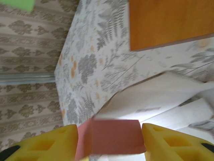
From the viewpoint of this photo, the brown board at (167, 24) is 16.2 centimetres away.
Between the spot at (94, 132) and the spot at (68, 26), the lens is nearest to the spot at (94, 132).
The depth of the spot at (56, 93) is 80.1 centimetres.
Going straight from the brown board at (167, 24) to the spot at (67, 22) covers 43.1 centimetres.
